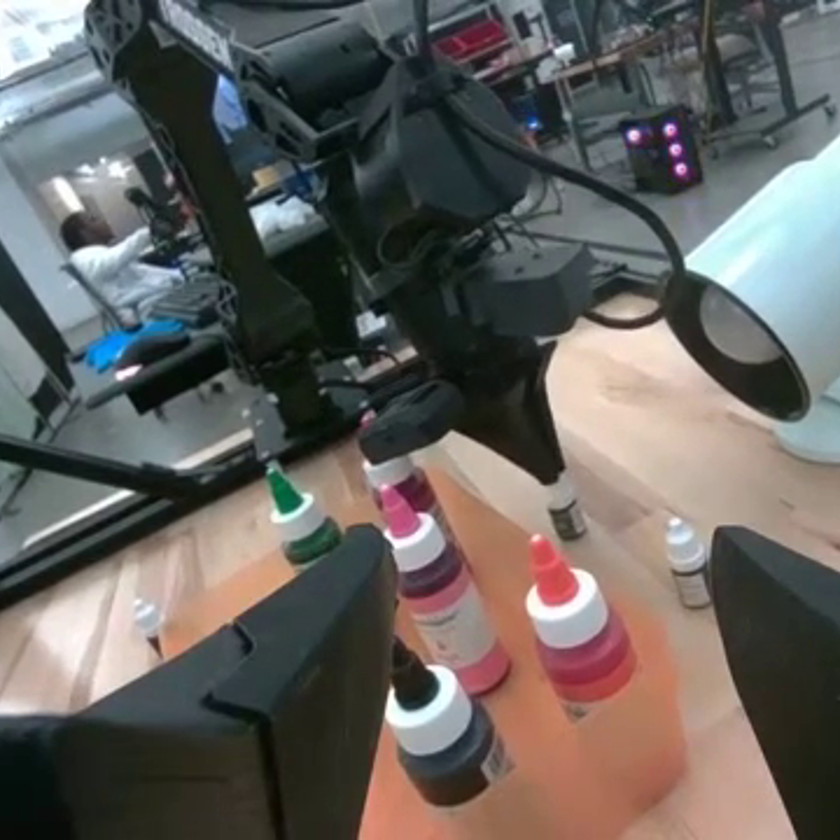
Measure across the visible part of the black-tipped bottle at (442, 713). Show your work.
True size ≈ 2.8 cm
Edges: (398, 743), (468, 696)
Size in pixels = √((468 − 398)² + (743 − 696)²) = 84 px
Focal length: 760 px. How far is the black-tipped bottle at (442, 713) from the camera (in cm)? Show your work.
Distance = focal length × true size ÷ size in pixels = 760 × 2.8 ÷ 84 = 25.3 cm
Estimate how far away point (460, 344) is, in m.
0.405
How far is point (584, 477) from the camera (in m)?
0.531
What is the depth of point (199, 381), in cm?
119.3
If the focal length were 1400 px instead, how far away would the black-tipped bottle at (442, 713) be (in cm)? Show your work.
Distance = focal length × true size ÷ size in pixels = 1400 × 2.8 ÷ 84 = 46.7 cm
